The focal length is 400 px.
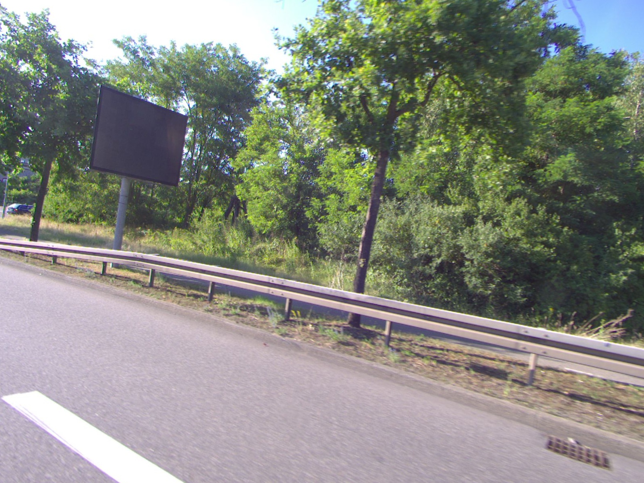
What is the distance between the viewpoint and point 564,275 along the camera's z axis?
10755 mm

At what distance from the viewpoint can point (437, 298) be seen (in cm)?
1120

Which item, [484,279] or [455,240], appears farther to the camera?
[455,240]

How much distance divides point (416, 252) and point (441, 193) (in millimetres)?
5347

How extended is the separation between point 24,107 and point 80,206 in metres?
17.7

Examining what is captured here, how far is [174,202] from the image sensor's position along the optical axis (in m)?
33.0

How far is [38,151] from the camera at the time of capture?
12.5 m

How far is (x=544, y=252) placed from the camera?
10.2 metres

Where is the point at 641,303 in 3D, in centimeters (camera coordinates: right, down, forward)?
(804, 150, 991)

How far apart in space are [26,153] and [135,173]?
4004 millimetres

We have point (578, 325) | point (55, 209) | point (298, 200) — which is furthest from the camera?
point (55, 209)

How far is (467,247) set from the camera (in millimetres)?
10153

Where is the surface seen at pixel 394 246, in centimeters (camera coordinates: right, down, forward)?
(205, 15, 1121)

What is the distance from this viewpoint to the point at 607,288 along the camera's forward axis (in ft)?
32.1

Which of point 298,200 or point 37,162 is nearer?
point 37,162

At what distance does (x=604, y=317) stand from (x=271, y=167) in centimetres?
1336

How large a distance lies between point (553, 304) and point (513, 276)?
43.7 inches

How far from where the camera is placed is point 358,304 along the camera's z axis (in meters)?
6.13

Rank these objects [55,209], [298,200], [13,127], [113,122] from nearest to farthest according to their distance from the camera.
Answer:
[113,122]
[13,127]
[298,200]
[55,209]

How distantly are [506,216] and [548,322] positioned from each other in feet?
9.94

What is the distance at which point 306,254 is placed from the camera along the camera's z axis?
58.6 ft

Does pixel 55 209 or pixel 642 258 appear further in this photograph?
pixel 55 209

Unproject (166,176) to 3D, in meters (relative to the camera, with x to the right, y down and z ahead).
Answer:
(-4.62, -1.85, 11.86)
